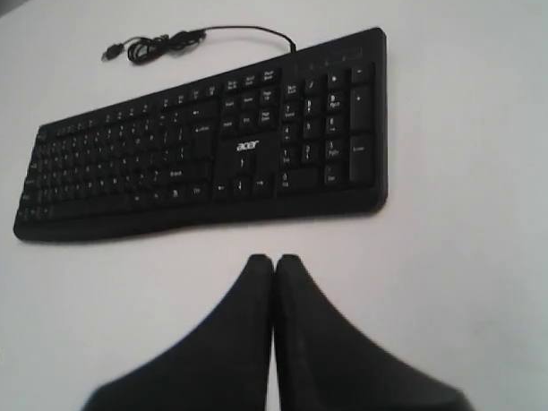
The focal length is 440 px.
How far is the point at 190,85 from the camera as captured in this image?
0.423 metres

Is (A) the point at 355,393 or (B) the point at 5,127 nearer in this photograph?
(A) the point at 355,393

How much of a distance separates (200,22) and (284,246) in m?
0.290

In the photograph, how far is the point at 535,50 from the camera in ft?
0.939

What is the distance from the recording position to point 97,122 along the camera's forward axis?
482 mm

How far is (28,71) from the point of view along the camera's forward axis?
66.8 centimetres

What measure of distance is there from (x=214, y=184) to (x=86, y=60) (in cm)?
34.7

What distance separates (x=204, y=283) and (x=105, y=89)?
0.309 meters

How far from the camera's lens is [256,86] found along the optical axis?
0.374 m

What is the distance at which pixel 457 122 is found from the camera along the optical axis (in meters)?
0.298

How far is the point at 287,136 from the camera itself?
33.8cm

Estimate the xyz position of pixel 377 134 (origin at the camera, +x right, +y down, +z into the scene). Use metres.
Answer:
(0.072, -0.049, 0.305)

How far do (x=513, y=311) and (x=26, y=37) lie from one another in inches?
30.98

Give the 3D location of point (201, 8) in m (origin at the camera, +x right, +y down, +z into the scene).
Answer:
(-0.082, -0.222, 0.490)

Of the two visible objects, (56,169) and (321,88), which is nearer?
(321,88)

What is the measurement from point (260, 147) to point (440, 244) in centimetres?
15.5

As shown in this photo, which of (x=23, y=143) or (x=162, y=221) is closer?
(x=162, y=221)

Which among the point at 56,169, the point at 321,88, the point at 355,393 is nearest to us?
the point at 355,393

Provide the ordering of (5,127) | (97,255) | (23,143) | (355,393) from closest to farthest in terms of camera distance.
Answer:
(355,393)
(97,255)
(23,143)
(5,127)

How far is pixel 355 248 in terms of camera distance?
12.08 inches

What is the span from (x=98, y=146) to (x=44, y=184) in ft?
0.286

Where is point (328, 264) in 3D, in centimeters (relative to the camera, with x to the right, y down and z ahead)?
(3.8, 4.1, 31.3)

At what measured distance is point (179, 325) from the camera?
36.4cm
